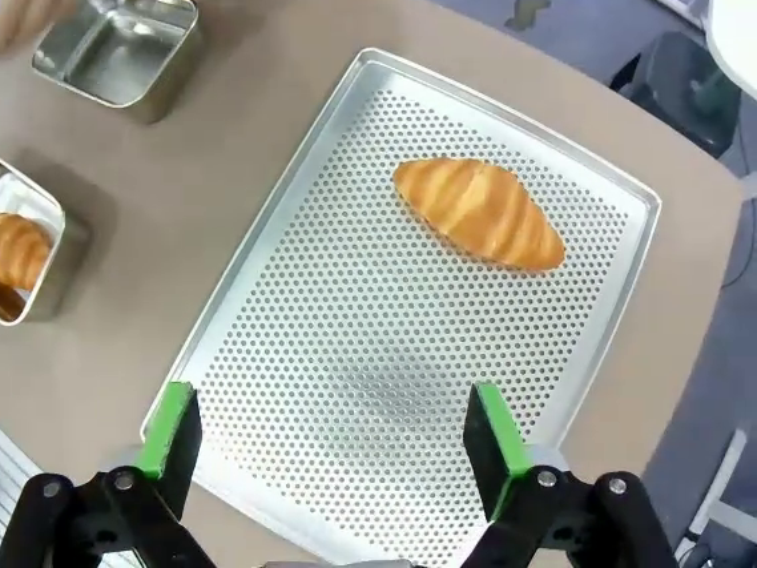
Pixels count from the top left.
> The shiny rectangular steel container near [125, 52] would end up on which side, left or right, if the picture were turned through 180°? Answer in JSON.
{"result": "right"}
> When the shiny rectangular steel container near [125, 52] is dragged toward the photo's centre, which side of it leads, left or right? Answer in JSON.
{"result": "right"}
